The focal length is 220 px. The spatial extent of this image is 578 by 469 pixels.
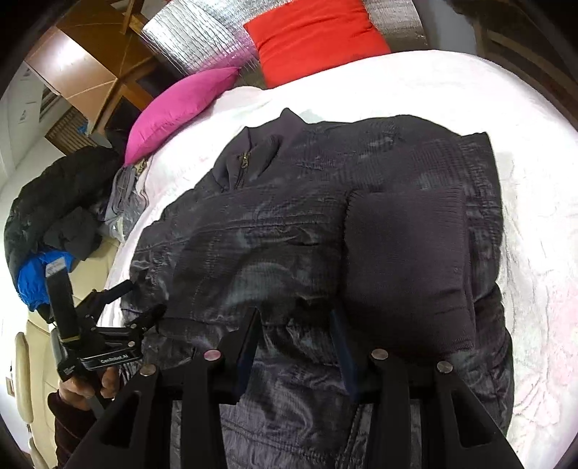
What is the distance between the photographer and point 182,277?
0.20m

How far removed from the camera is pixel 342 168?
0.17 meters

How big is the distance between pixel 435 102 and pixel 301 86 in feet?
1.02

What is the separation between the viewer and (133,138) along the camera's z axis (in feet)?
1.62

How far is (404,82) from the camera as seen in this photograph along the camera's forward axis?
233 millimetres

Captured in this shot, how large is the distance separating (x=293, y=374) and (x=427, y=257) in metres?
0.10

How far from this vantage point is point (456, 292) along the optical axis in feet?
0.28

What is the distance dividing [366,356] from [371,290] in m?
0.04

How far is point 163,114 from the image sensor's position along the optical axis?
0.42 m

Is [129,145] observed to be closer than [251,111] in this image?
No

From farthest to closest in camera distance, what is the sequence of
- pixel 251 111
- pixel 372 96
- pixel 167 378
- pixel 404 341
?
pixel 251 111 → pixel 372 96 → pixel 404 341 → pixel 167 378

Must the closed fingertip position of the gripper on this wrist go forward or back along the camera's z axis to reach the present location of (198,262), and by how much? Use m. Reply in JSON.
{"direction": "forward", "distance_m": 0.059}

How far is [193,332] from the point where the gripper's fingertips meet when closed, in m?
0.09

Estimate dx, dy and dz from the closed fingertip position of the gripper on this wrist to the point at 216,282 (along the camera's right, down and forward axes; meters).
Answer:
(-0.058, -0.015, 0.032)

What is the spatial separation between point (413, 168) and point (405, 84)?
0.774 feet

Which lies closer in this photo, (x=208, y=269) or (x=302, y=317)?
(x=302, y=317)

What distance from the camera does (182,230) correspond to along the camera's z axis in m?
0.24

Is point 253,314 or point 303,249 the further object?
point 303,249

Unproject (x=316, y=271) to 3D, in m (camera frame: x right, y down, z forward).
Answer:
(0.013, 0.010, 0.121)

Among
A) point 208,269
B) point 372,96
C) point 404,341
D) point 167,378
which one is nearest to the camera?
point 167,378

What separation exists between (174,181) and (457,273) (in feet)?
2.11

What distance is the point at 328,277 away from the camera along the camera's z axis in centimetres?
12.0

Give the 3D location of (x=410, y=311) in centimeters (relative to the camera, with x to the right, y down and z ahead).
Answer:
(5.8, 2.8, 9.5)

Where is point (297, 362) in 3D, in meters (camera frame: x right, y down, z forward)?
(0.003, 0.061, 0.115)

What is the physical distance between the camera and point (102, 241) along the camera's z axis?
0.59 meters

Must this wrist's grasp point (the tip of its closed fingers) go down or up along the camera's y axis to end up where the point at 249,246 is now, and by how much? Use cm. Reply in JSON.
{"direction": "up", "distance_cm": 4.1}

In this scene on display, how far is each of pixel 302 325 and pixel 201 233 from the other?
0.14 metres
